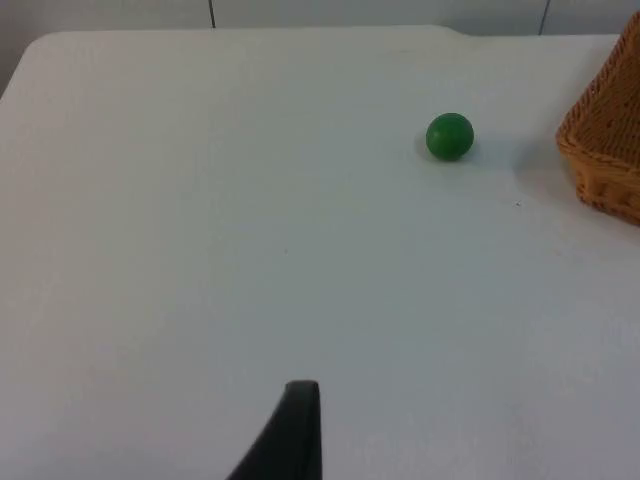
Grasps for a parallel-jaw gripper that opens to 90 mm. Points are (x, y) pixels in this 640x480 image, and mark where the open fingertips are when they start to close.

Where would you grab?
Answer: [[413, 140], [482, 151]]

